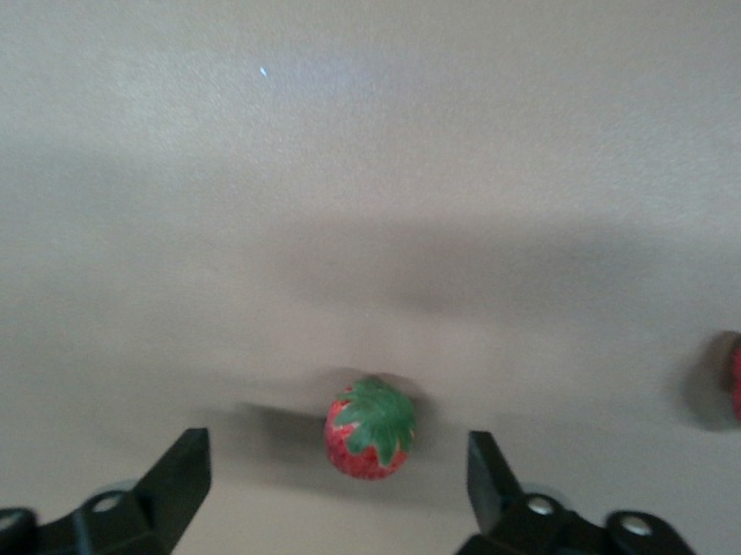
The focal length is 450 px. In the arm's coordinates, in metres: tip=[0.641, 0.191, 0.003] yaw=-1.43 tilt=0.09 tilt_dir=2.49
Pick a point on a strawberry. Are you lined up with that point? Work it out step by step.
Strawberry: pixel (368, 428)
Spot straight below the gripper: (343, 442)
Offset right in the picture ≈ 0.010 m
Offset up in the picture ≈ 0.016 m
Picture right, in the arm's axes = (cos(yaw), sin(yaw)) = (cos(-1.43), sin(-1.43)) = (0.140, -0.990)
Picture up, in the arm's axes = (-sin(yaw), cos(yaw)) = (0.990, 0.140)
Move = offset right · picture right + offset up · picture up = 0.010 · (0.140, -0.990) + 0.016 · (0.990, 0.140) = (0.017, -0.008) m
New position = tip + move = (0.641, 0.191) + (0.017, -0.008) = (0.658, 0.183) m
Distance to move = √(0.017² + (-0.008)²) = 0.019 m
Lined up (within 0.02 m)? 0.019 < 0.02, so yes
